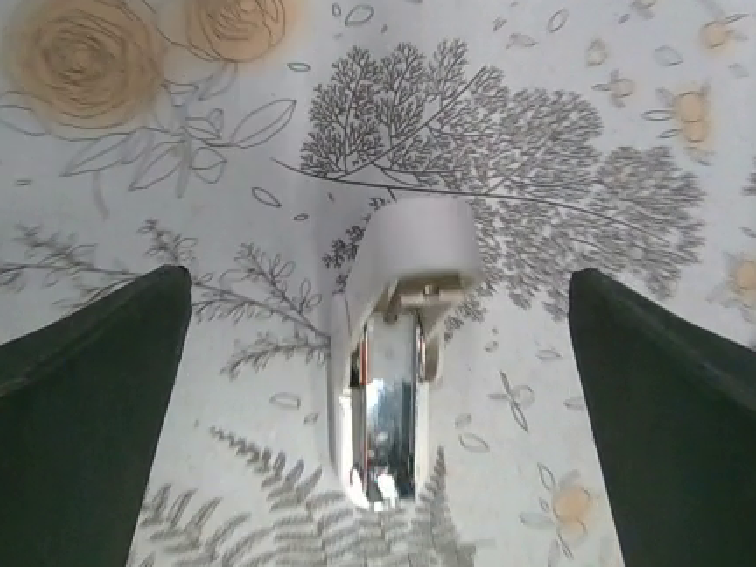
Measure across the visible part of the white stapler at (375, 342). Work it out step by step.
Real size ≈ 3.1 cm
Edges: (333, 331), (439, 361)
Size in the image = √((439 − 333)² + (361 − 331)²) = 110 px
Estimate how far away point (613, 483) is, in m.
0.12
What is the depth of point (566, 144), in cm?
20.6
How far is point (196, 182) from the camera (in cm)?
18.6
